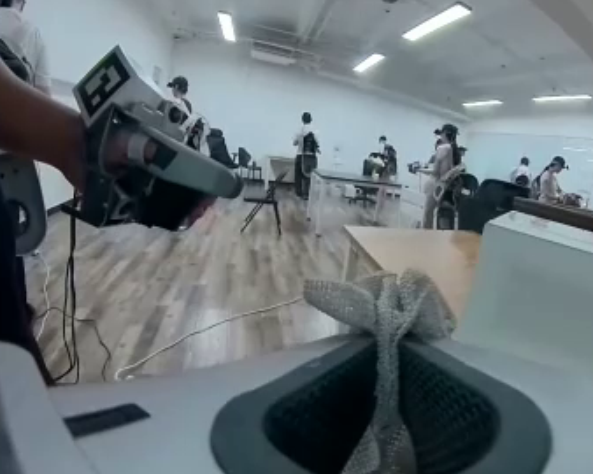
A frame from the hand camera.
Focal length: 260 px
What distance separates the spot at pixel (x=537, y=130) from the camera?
Close to 3676 millimeters.
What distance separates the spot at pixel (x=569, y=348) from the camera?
Close to 263 millimeters.
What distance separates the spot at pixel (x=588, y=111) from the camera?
Close to 2590 millimeters.
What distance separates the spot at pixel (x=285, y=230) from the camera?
Close to 3410 millimeters.
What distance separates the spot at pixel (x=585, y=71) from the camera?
Close to 2216 millimeters.
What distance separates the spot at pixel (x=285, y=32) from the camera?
Close to 4518 millimeters.
